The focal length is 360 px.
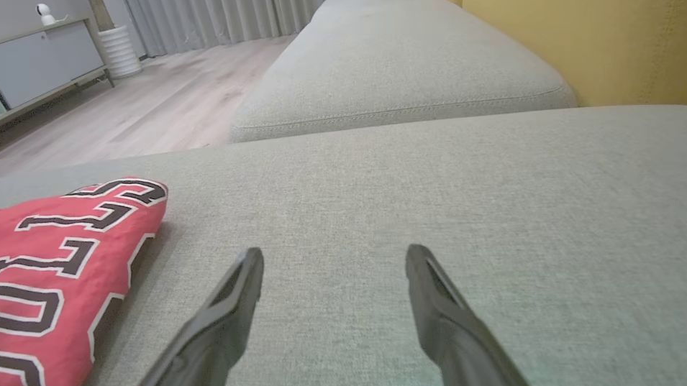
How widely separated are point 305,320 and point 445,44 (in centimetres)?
64.4

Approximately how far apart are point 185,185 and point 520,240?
26.3 cm

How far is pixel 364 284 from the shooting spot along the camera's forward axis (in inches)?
7.19

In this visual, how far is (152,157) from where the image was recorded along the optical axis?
0.40 meters

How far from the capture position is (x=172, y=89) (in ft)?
7.65

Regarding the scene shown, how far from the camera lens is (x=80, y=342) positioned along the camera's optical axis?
0.493 feet

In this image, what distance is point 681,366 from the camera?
0.13 metres

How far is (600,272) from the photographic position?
174mm

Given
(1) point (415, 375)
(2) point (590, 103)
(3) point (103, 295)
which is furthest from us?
(2) point (590, 103)

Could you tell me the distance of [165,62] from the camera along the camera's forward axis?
3294mm

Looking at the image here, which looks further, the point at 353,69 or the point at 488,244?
the point at 353,69

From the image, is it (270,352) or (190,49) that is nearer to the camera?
(270,352)

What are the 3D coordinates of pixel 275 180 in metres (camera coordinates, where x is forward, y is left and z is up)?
(0.289, 0.055, 0.010)

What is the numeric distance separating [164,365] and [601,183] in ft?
0.89

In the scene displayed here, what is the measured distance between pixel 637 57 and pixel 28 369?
0.64 meters

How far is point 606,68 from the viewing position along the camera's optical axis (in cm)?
50.5

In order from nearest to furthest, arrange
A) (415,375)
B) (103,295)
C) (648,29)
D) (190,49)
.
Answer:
(415,375) < (103,295) < (648,29) < (190,49)

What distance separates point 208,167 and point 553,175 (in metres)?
0.29

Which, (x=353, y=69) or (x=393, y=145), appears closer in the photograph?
(x=393, y=145)

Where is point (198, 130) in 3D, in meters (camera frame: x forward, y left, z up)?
(1.590, 0.645, 0.277)

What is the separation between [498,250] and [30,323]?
236 millimetres

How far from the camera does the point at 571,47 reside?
1.913 feet

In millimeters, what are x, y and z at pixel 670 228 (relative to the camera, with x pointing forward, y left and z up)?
(195, -180, -20)
